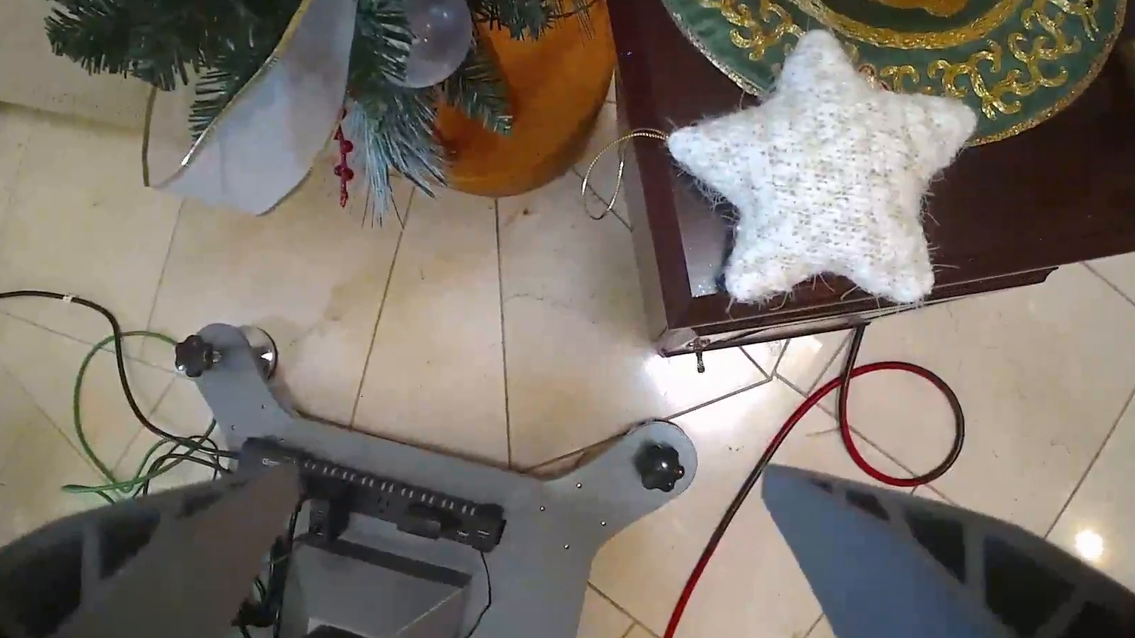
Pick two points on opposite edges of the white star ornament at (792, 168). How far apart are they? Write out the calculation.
Actual size ≈ 11.0 cm
Opposite edges: (668, 136), (923, 203)
Size in pixels = √((923 − 668)² + (203 − 136)²) = 264 px
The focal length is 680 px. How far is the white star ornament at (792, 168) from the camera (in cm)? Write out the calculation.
Distance = focal length × actual size ÷ size in pixels = 680 × 11.0 ÷ 264 = 28.3 cm
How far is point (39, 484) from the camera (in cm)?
113.1
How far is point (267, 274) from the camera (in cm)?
110.7
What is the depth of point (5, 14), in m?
1.087
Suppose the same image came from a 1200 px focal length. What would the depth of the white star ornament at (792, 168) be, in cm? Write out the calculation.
Distance = focal length × actual size ÷ size in pixels = 1200 × 11.0 ÷ 264 = 50.0 cm
